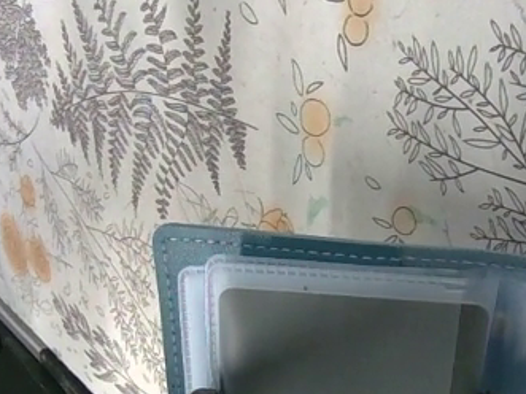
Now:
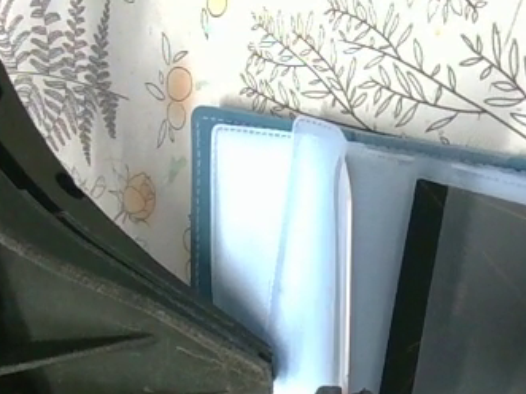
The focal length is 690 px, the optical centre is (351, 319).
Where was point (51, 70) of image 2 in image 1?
[171, 92]
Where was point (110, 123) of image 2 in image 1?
[239, 153]
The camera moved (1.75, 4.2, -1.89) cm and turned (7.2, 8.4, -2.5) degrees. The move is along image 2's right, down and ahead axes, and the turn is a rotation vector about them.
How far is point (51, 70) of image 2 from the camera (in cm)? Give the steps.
In image 1: (171, 92)
Lens distortion: small
Without the rotation = (171, 92) rotated by (-7.2, -8.4, 2.5) degrees = (75, 166)
Shift in y = 166 - 70 = 96 px
Pixels from centre = 166 - 319 = -153 px
Depth = (focal length × move down - pixels from centre × move ahead) / shift = (690 × 4.2 - (-153) × (-1.89)) / 96 = (2898 - 289.17) / 96 = 2608.83 / 96 = 27.2 cm
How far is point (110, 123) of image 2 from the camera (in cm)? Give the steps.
In image 1: (239, 153)
Lens distortion: small
Without the rotation = (239, 153) rotated by (-7.2, -8.4, 2.5) degrees = (141, 232)
Shift in y = 232 - 123 = 109 px
Pixels from centre = 232 - 319 = -87 px
Depth = (focal length × move down - pixels from centre × move ahead) / shift = (690 × 4.2 - (-87) × (-1.89)) / 109 = (2898 - 164.43) / 109 = 2733.57 / 109 = 25.1 cm
